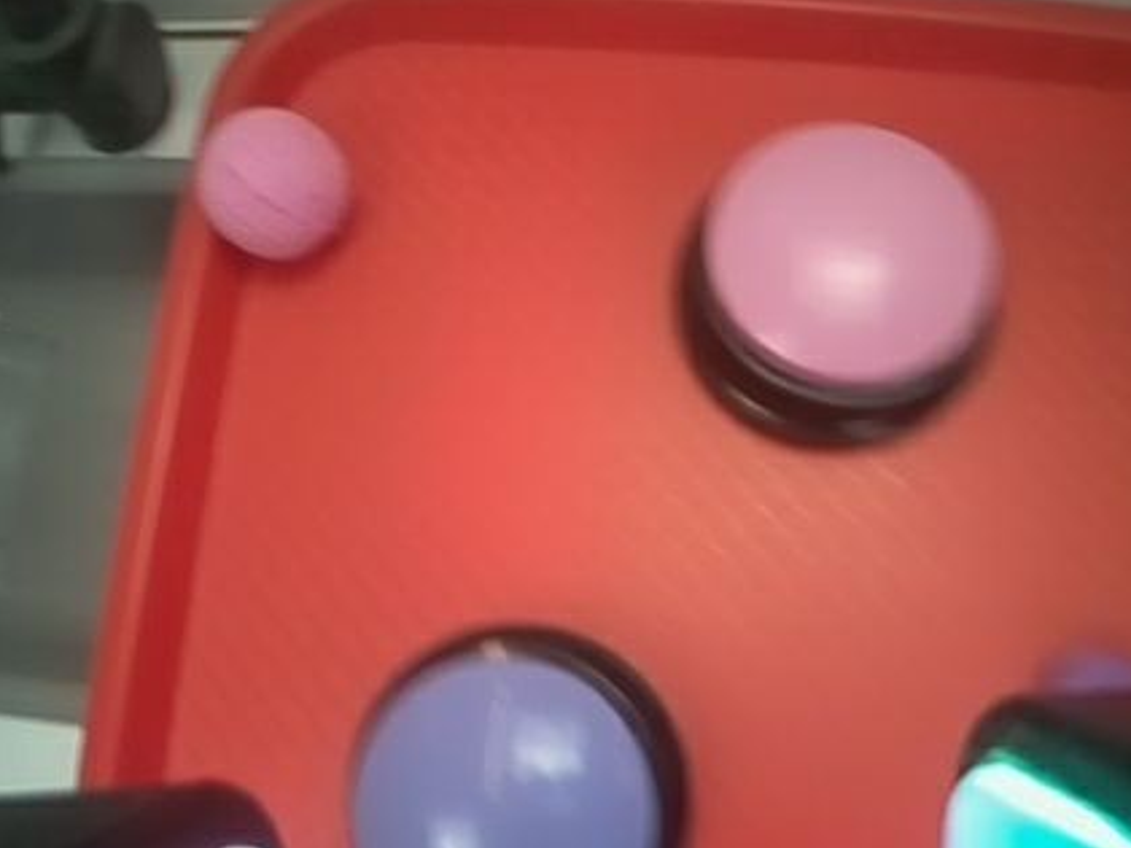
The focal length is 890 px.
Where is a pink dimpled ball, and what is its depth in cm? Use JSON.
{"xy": [276, 176], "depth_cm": 23.3}
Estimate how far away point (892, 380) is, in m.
0.216
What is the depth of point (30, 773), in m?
0.243
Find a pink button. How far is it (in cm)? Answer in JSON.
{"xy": [849, 243], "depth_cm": 21.8}
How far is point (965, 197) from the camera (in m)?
0.218
